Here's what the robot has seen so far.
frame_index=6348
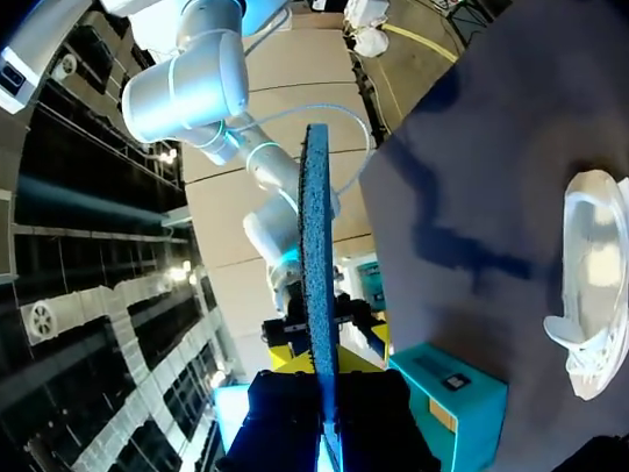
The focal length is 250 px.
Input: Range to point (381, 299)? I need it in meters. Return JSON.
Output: {"answer_m": 1.870}
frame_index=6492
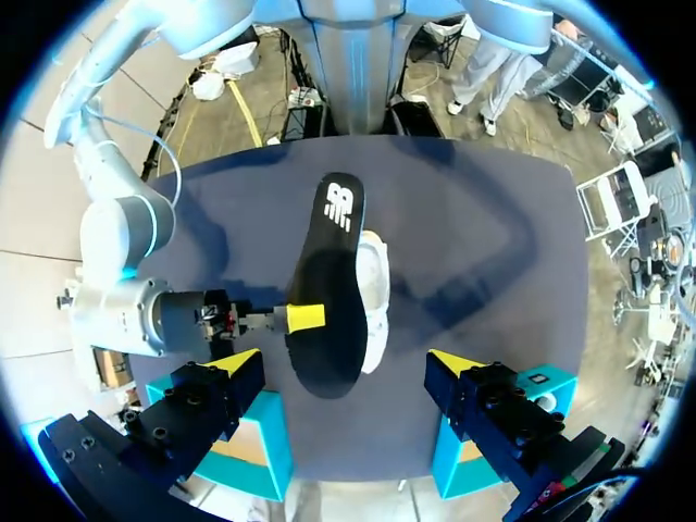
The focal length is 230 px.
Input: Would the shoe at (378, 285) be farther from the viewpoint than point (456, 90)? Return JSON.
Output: {"answer": false}
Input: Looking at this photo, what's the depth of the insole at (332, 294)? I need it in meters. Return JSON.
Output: {"answer_m": 0.233}
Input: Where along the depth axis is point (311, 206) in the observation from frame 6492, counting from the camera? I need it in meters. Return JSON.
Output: {"answer_m": 0.520}
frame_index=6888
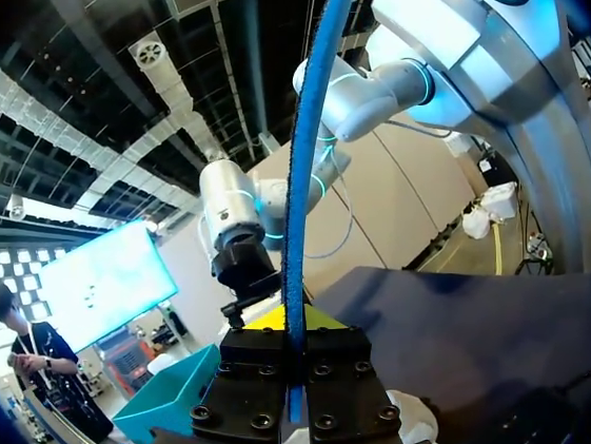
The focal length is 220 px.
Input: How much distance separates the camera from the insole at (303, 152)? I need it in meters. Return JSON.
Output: {"answer_m": 0.068}
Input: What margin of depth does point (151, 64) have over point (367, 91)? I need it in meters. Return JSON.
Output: {"answer_m": 2.113}
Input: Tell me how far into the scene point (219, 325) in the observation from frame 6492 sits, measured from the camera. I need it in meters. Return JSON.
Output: {"answer_m": 0.185}
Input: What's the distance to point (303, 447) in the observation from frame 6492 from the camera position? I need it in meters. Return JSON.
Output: {"answer_m": 0.476}
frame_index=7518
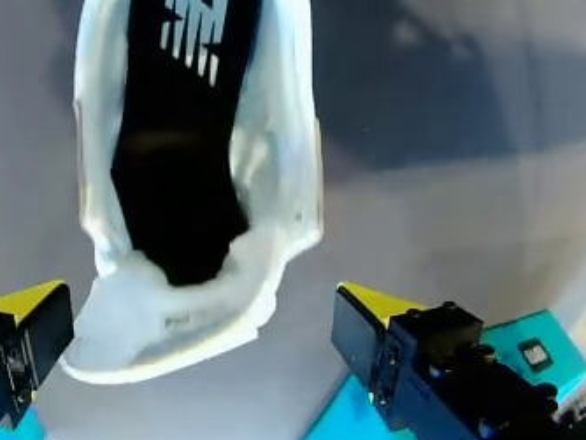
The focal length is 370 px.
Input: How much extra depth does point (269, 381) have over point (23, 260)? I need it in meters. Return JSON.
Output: {"answer_m": 0.149}
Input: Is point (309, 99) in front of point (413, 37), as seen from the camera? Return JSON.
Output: {"answer": true}
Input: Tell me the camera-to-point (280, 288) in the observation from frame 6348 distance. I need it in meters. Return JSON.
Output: {"answer_m": 0.381}
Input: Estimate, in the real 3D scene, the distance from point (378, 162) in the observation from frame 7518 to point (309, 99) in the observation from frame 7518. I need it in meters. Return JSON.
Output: {"answer_m": 0.138}
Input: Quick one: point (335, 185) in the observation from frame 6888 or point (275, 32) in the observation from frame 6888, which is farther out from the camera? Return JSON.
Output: {"answer": "point (275, 32) in the observation from frame 6888"}
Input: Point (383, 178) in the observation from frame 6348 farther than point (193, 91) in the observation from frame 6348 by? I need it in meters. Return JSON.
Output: {"answer_m": 0.540}
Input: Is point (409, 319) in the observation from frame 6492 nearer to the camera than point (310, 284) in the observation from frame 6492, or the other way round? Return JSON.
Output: {"answer": "point (310, 284) in the observation from frame 6492"}
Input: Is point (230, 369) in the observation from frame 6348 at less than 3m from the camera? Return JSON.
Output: {"answer": false}
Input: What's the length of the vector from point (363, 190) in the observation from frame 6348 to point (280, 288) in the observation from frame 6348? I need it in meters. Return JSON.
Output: {"answer_m": 0.713}
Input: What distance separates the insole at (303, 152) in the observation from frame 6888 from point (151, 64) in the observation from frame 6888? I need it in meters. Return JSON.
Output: {"answer_m": 4.318}
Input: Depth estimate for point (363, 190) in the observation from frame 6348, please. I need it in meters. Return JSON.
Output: {"answer_m": 0.988}
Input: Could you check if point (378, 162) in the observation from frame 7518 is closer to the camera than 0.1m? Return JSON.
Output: {"answer": false}
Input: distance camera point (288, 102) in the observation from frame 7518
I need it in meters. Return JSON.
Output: {"answer_m": 0.132}
